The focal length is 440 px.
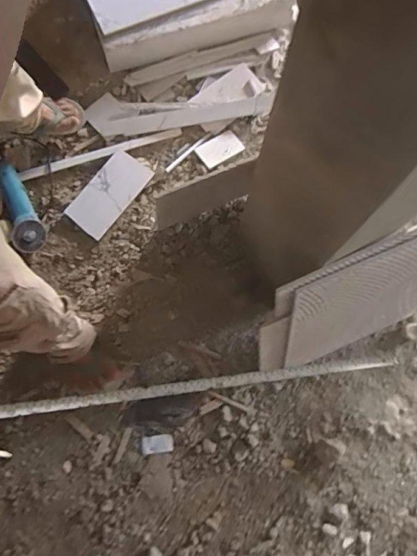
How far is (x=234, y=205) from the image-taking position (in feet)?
4.115

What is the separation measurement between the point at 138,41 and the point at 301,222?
83.5cm

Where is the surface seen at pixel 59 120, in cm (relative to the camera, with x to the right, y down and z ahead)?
(-41.6, -43.9, 121.8)

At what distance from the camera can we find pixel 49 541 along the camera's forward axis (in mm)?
1074

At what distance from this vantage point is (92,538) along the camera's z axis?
3.493 ft

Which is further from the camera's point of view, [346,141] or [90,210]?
[90,210]

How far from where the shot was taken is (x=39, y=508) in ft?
3.552

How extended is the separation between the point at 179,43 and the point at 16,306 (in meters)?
0.986

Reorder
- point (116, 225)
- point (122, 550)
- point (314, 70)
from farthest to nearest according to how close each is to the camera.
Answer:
point (116, 225) → point (122, 550) → point (314, 70)

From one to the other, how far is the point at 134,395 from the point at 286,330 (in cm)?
39.4

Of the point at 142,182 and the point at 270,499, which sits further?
the point at 142,182

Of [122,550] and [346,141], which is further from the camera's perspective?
[122,550]

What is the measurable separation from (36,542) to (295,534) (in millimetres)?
619

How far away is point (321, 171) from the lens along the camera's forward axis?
0.630m

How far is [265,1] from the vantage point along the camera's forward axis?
131.2cm

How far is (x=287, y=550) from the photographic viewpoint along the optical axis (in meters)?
1.079

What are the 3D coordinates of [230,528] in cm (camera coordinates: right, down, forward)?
(5.1, 60.0, 108.8)

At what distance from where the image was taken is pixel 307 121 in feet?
1.955

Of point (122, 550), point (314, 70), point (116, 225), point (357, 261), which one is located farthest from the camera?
point (116, 225)

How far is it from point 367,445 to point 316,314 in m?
0.455

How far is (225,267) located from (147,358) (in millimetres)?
312

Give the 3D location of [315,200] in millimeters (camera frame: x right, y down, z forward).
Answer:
(168, -122, 699)

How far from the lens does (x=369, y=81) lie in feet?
1.579
